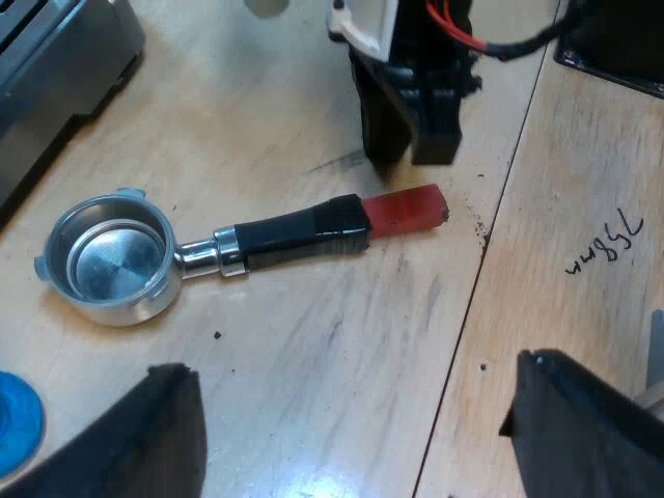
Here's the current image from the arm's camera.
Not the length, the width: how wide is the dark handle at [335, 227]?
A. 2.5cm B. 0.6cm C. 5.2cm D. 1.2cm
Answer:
A
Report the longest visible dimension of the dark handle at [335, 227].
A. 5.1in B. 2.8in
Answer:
B
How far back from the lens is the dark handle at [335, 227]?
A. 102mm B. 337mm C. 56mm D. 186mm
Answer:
B
